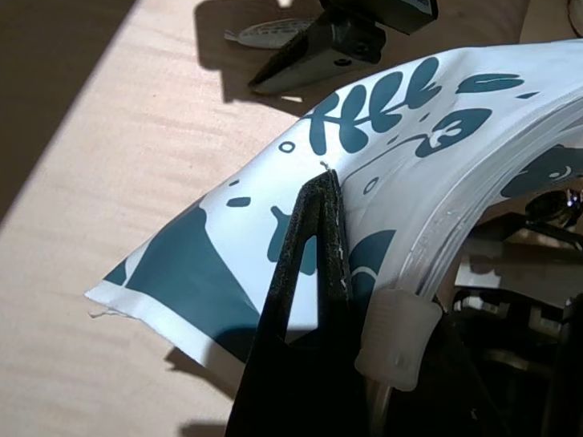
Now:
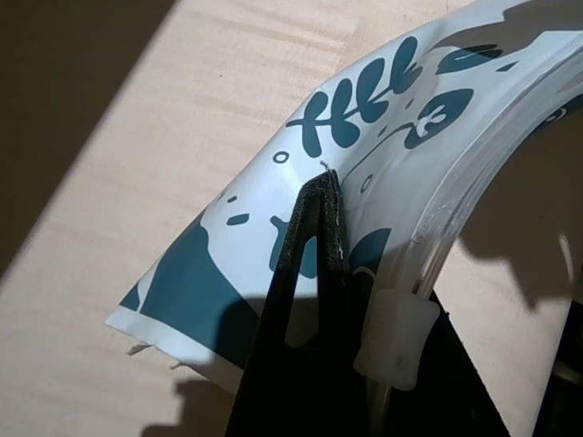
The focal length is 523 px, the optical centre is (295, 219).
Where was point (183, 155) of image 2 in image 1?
[124, 163]
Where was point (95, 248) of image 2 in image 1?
[51, 243]
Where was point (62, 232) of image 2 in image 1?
[22, 231]
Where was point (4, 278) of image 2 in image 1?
out of view
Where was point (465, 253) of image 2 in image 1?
hidden
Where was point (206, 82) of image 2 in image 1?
[142, 101]
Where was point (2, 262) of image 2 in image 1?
out of view
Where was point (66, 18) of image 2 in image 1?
[21, 53]
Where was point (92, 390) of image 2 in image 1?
[51, 360]
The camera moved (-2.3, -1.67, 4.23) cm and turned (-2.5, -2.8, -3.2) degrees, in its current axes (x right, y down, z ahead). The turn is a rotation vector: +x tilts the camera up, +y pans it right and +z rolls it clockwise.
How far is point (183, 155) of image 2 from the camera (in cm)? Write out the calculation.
Same point in image 1: (124, 163)
Lens distortion: small
With the camera's turn undone = (124, 163) rotated by (2.5, 2.8, 3.2) degrees = (155, 132)
Shift in x = 155 - 183 = -28 px
Pixels from centre = 155 - 295 = -140 px
Depth = (focal length * move right - pixels from centre * move ahead) / shift = (523 * (-2.3) - (-140) * 4.23) / (-28) = (-1202.9 - (-592.2)) / (-28) = -610.7 / (-28) = 21.8 cm
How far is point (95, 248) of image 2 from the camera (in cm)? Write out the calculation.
Same point in image 1: (51, 243)
Lens distortion: small
With the camera's turn undone = (51, 243) rotated by (2.5, 2.8, 3.2) degrees = (81, 207)
Shift in y = 207 - 248 = -41 px
Pixels from centre = 207 - 219 = -12 px
Depth = (focal length * move down - pixels from centre * move ahead) / shift = (523 * (-1.67) - (-12) * 4.23) / (-41) = (-873.41 - (-50.76)) / (-41) = -822.65 / (-41) = 20.1 cm
